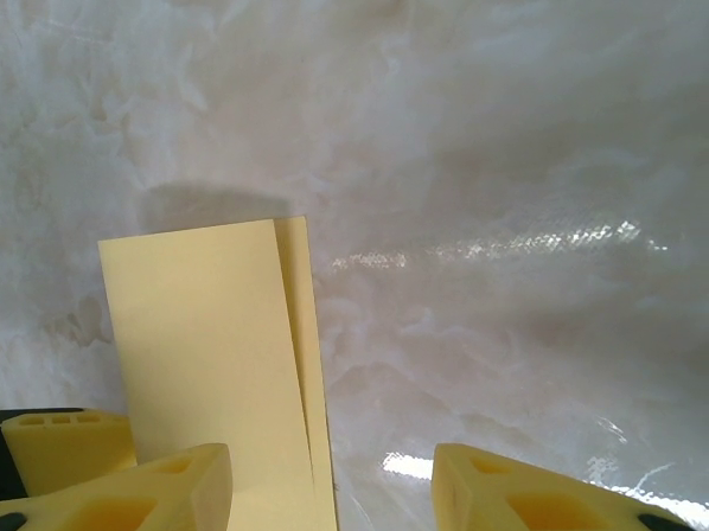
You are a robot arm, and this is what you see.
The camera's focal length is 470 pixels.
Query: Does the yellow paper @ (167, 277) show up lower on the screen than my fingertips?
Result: no
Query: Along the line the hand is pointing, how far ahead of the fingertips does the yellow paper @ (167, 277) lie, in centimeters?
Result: 8.8
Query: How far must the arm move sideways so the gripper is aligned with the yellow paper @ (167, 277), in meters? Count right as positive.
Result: -0.060
